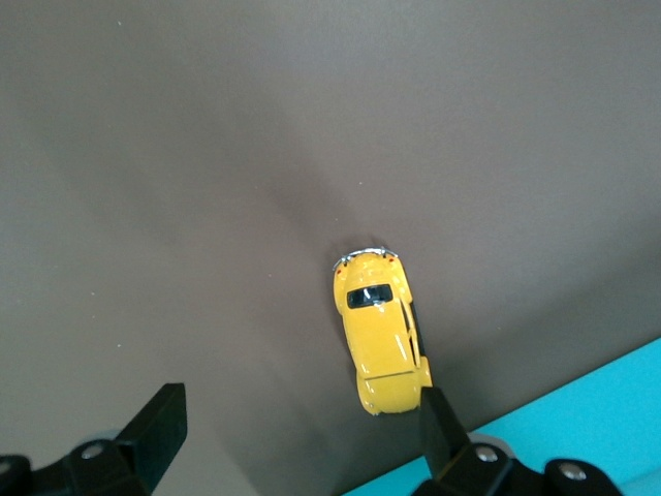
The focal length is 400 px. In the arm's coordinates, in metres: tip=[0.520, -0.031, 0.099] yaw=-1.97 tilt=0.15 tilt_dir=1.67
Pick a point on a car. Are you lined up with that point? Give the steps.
Car: pixel (379, 331)
Where the gripper would land: (335, 311)
Offset right in the image ≈ 0.030 m
Offset up in the image ≈ -0.001 m
Image right, in the arm's axes = (cos(yaw), sin(yaw)) = (cos(-1.97), sin(-1.97)) = (-0.389, -0.921)
Image up, in the arm's axes = (-sin(yaw), cos(yaw)) = (0.921, -0.389)
Move = offset right · image right + offset up · image up = 0.030 · (-0.389, -0.921) + (-0.001) · (0.921, -0.389) = (-0.013, -0.027) m
New position = tip + move = (0.520, -0.031) + (-0.013, -0.027) = (0.507, -0.058) m
Distance to move = √((-0.013)² + (-0.027)²) = 0.030 m
Lined up (within 0.02 m)? 0.030 ≥ 0.02, so no
